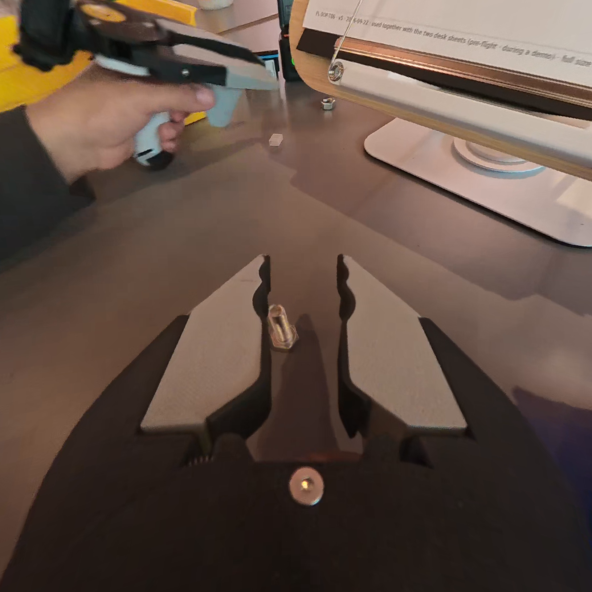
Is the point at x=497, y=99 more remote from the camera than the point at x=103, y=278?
no
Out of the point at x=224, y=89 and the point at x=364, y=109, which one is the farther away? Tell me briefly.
That would be the point at x=364, y=109.
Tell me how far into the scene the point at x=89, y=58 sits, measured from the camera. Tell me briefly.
Roughly 27.5 cm from the viewpoint.
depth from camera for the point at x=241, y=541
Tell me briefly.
4.5 cm or so.
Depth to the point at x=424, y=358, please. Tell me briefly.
Looks like 7.9 cm.
